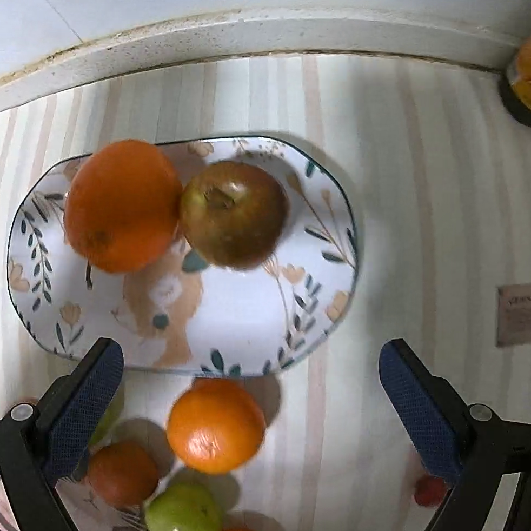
Question: Viewing this photo the right way up, on which side of the smaller orange at (121, 473) does the brownish apple at (232, 205) appear: left or right?
Answer: right

Question: In the picture, is moving to the smaller orange at (121, 473) from the centre a move towards or away from the right edge?
Answer: away from

Question: For the floral oval plate at (181, 314) to come late in a sideways sweep across the picture, which side should the sweep start on, left or right?
Answer: right

